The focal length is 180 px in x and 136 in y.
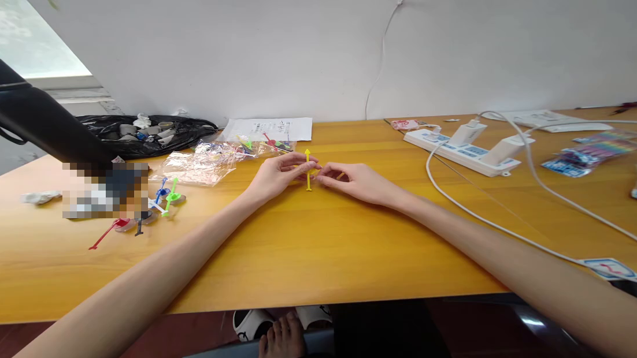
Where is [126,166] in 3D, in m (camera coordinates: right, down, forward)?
(-0.560, -0.046, 0.469)

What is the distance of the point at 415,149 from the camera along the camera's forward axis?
46.8 cm

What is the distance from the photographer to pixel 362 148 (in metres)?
0.486

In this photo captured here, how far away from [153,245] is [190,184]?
5.76 inches

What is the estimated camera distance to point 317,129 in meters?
0.646

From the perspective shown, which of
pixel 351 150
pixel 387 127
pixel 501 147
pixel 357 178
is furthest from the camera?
pixel 387 127

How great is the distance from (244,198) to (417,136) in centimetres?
46.3

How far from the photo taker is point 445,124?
2.041ft

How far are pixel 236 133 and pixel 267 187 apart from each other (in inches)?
13.96

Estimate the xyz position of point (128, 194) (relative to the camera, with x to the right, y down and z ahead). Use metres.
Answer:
(-0.559, 0.064, 0.483)

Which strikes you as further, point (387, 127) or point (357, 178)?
point (387, 127)

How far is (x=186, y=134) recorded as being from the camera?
1.448ft

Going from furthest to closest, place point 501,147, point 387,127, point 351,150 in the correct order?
point 387,127
point 351,150
point 501,147

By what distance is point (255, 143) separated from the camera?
44.1 centimetres

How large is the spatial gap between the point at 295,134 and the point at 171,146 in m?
0.333

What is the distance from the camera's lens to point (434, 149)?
1.440ft

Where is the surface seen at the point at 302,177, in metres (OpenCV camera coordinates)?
(-0.031, -0.004, 0.344)

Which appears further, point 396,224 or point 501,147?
point 501,147

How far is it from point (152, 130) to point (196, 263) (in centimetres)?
55.2

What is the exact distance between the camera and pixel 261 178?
0.278 m

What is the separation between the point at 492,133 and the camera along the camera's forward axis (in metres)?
0.673

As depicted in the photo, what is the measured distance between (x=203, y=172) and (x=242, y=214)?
199 millimetres
